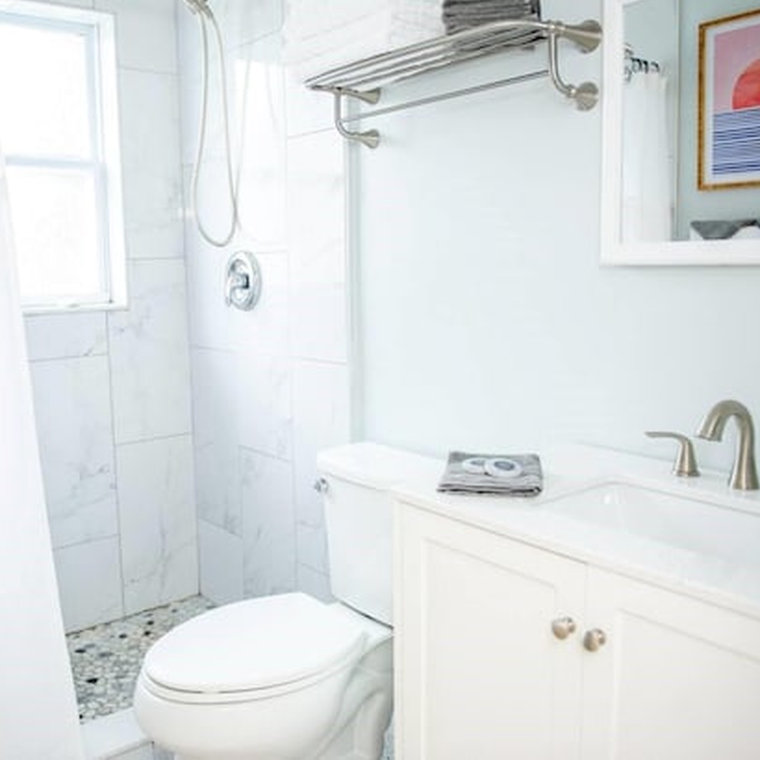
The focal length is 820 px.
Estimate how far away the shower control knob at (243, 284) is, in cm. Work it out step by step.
Opposite edges: (243, 250), (243, 311)
Actual size: about 19.3 cm
Size in the image = 311 - 250 = 61 px
Distance from the camera = focal length * actual size / size in the image = 820 * 19.3 / 61 = 259.4 cm
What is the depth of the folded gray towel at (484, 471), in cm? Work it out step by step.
Opposite edges: (442, 473), (543, 476)
Actual size: about 17.8 cm
Size in the image = sqrt((543 - 442)^2 + (476 - 473)^2) = 101 px
Distance from the camera = focal length * actual size / size in the image = 820 * 17.8 / 101 = 144.5 cm
